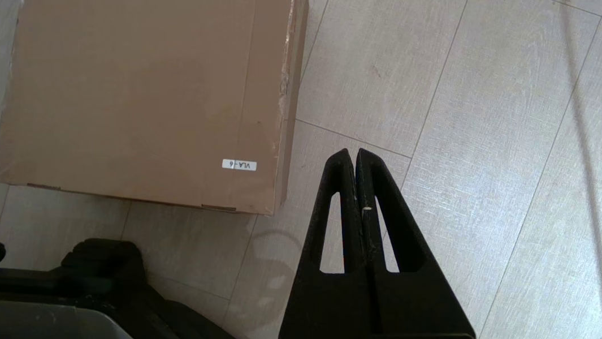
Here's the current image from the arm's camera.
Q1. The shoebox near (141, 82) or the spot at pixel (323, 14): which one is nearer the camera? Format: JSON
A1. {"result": "shoebox near (141, 82)"}

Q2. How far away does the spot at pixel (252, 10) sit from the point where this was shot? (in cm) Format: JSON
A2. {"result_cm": 46.3}

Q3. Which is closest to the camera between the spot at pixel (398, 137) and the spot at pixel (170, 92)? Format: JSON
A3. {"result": "spot at pixel (170, 92)"}

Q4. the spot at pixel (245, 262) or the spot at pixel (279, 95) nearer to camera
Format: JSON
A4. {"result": "spot at pixel (279, 95)"}

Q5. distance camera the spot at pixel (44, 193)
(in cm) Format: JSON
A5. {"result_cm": 66.2}

